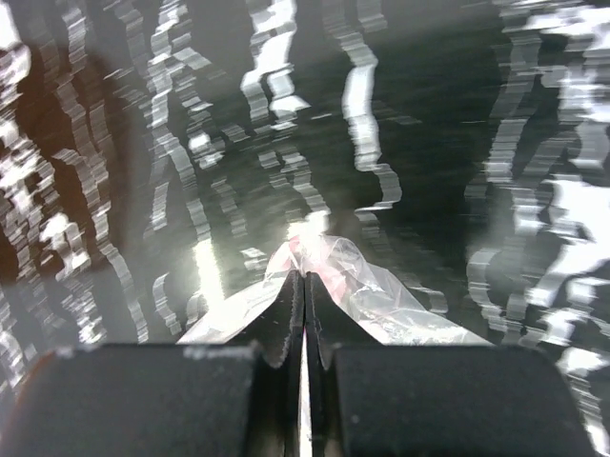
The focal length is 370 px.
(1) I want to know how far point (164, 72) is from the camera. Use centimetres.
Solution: It's about 21 cm away.
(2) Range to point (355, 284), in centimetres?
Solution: Roughly 19 cm.
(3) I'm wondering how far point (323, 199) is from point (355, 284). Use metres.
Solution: I'd say 0.05 m.
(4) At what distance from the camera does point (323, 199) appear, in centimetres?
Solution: Roughly 19 cm from the viewpoint.
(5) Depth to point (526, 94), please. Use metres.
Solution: Roughly 0.16 m.
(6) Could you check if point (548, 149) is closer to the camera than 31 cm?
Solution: Yes.
